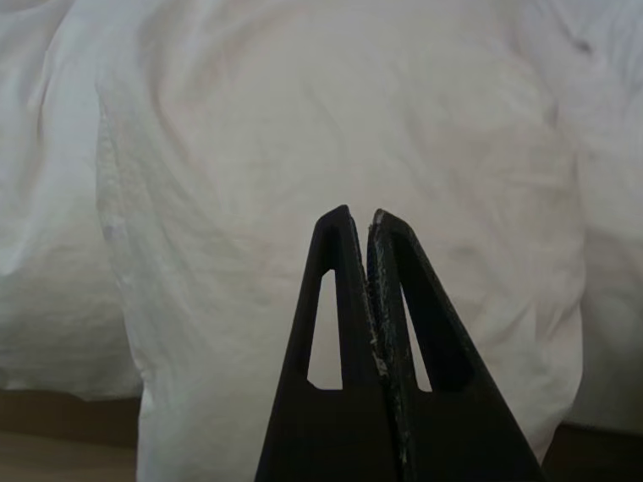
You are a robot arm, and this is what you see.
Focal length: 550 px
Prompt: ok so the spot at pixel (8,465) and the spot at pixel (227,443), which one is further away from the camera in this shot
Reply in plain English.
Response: The spot at pixel (8,465) is the more distant one.

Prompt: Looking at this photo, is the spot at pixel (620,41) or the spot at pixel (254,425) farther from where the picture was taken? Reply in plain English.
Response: The spot at pixel (620,41) lies farther out.

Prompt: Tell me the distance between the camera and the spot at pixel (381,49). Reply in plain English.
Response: Depth: 40.6 centimetres.

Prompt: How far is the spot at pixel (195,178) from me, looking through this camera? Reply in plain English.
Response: 35.6 centimetres or so.

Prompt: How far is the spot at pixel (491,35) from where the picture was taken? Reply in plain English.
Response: Its depth is about 43.5 centimetres.

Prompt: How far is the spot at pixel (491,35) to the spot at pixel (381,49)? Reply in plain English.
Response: 9.7 centimetres or so.

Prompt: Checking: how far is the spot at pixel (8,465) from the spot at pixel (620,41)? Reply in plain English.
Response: About 98.6 centimetres, straight-line.

